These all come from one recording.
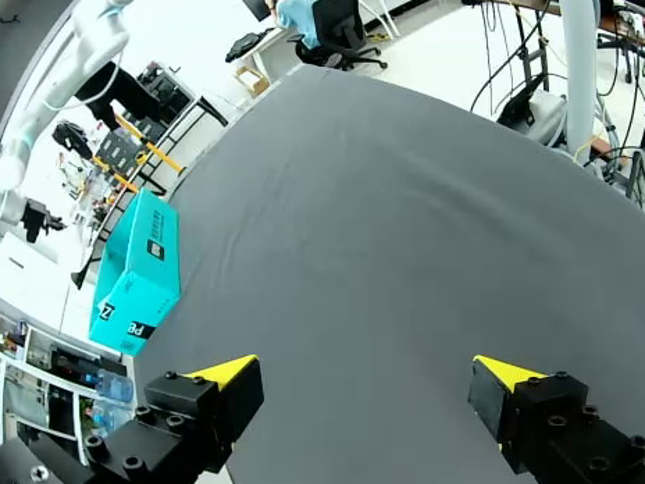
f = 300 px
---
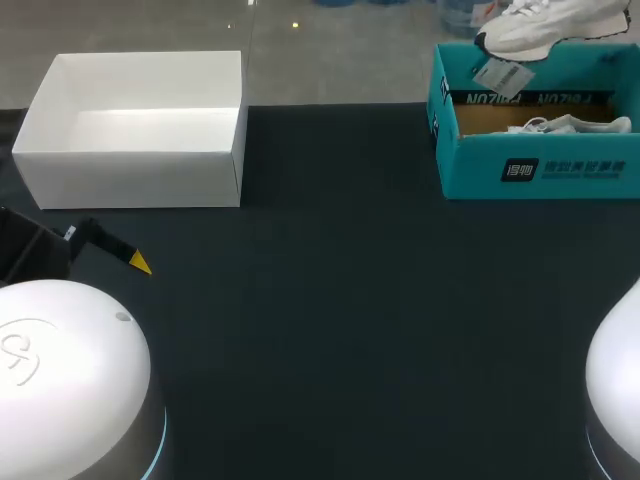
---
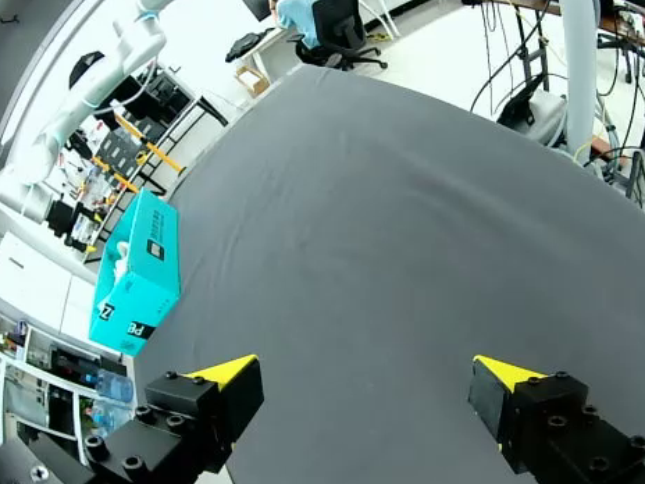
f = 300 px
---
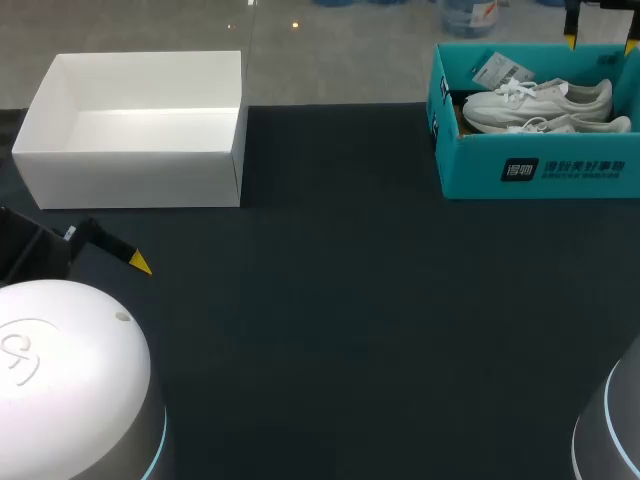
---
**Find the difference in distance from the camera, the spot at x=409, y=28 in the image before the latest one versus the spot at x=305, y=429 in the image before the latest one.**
Approximately 2.206 m.

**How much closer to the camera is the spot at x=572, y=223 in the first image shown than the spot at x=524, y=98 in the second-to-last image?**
0.488 m.

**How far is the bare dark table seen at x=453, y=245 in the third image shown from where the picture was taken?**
Approximately 0.326 m.

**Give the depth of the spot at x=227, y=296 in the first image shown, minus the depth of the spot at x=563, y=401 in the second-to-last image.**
0.475 m.

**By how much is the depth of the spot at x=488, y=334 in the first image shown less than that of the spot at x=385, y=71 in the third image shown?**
1.928 m.

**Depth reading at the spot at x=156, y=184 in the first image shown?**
Approximately 3.201 m.

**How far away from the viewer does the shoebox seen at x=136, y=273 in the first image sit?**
Approximately 0.548 m.

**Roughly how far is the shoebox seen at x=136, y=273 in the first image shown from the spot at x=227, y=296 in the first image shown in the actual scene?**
Approximately 0.234 m.

